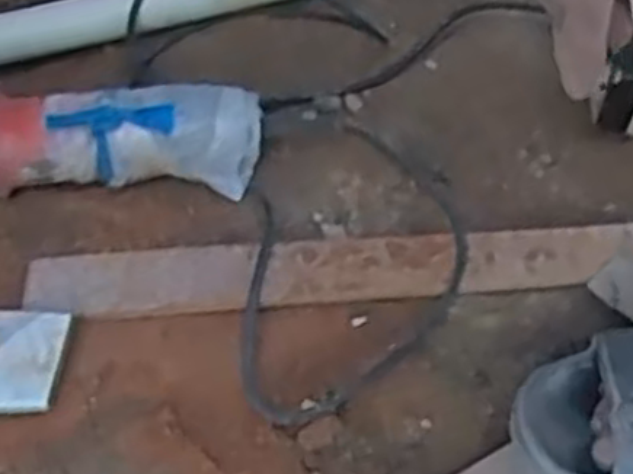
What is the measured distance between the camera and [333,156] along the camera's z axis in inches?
30.39

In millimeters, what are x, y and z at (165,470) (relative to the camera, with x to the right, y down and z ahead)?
(-90, 139, 603)

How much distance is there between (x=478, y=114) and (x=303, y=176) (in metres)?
0.15

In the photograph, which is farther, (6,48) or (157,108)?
(6,48)

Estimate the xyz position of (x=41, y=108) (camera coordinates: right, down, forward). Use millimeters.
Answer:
(-198, -93, 722)

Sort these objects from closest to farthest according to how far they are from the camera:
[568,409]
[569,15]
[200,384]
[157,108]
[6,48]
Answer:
[569,15] < [568,409] < [200,384] < [157,108] < [6,48]

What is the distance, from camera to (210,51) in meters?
0.86

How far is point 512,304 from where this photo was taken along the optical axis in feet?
2.23

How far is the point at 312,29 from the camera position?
2.886 ft

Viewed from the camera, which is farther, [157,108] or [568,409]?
[157,108]

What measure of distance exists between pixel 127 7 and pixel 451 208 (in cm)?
33.8

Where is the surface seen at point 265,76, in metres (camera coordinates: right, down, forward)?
(-0.044, -0.140, 0.859)

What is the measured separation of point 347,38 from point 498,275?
0.29 meters

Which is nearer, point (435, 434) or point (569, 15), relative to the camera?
point (569, 15)

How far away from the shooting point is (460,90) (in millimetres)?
814

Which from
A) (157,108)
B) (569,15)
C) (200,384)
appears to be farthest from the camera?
(157,108)

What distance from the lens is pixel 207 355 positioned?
65.6cm

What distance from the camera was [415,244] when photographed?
70.2 cm

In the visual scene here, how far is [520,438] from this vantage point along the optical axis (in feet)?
1.82

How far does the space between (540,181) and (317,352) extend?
233mm

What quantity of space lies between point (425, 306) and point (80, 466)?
0.24m

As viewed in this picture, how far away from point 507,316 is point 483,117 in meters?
0.20

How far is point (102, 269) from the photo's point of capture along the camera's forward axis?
0.69 meters
